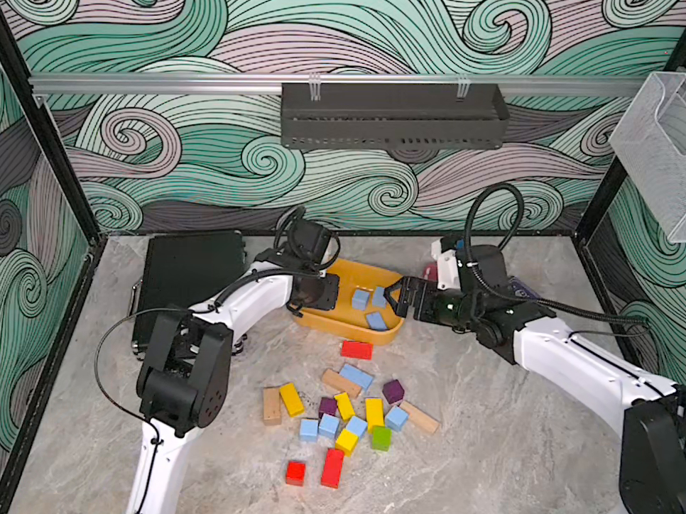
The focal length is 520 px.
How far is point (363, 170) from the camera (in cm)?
114.8
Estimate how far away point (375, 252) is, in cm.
120.3
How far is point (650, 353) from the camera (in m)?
1.046
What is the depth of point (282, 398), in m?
0.945
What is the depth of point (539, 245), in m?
1.222
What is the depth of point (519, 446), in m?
0.905
